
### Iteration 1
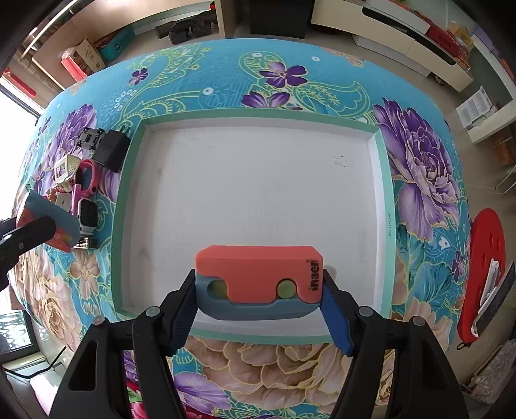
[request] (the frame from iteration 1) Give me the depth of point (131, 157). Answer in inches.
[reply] 7

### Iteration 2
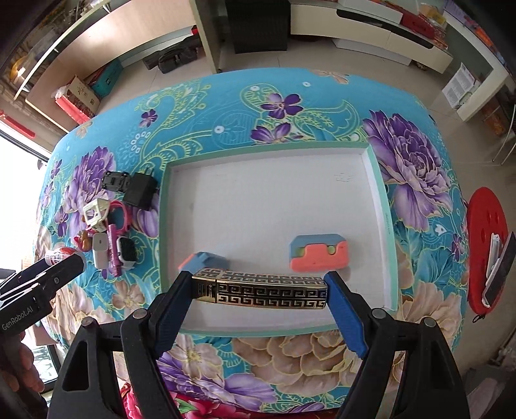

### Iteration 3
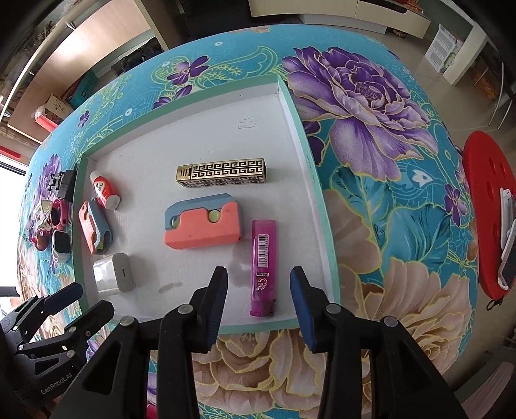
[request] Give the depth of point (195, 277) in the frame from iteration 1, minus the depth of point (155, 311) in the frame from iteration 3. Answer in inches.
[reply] -3
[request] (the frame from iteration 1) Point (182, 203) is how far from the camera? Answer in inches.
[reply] 8
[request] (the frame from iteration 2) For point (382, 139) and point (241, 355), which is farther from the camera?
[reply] point (382, 139)
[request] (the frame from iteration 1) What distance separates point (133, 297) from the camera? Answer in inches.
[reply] 7
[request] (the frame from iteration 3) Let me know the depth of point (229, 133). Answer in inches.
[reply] 7
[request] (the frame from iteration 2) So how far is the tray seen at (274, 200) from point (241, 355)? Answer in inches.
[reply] 8
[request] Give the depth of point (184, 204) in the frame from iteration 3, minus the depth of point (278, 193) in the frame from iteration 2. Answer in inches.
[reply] -4
